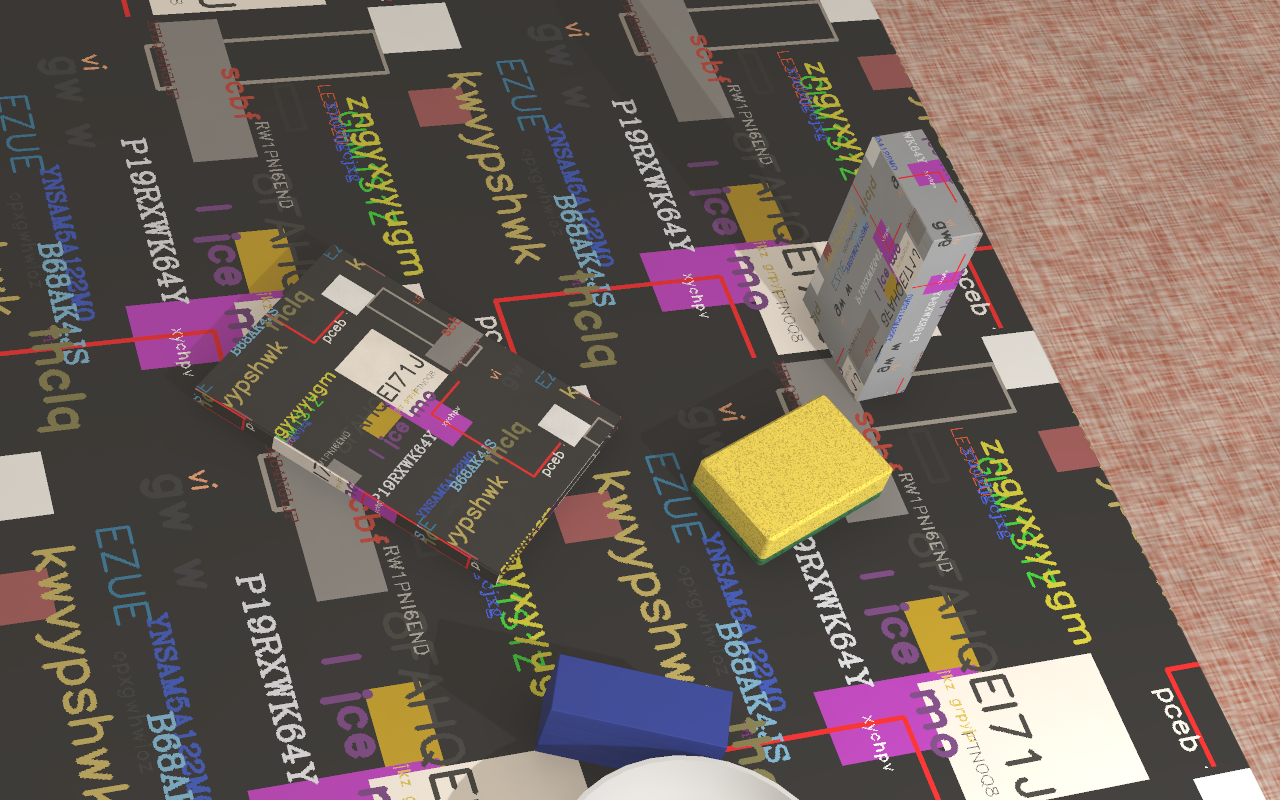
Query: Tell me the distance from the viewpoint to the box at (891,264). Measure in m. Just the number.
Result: 1.62
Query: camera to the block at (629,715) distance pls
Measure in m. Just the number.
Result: 1.45
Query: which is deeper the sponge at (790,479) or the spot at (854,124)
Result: spot at (854,124)
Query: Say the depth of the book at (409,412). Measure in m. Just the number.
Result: 1.60
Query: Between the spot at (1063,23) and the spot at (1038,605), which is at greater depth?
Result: spot at (1063,23)
